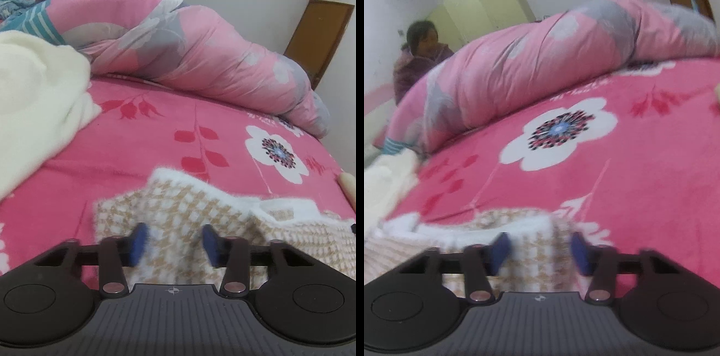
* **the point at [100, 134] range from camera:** 298 mm
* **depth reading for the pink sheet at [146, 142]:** 328 mm
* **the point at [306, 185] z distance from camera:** 447 mm
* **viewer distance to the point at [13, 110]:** 192 mm
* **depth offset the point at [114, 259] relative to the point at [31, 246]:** -59 mm
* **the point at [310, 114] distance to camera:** 811 mm
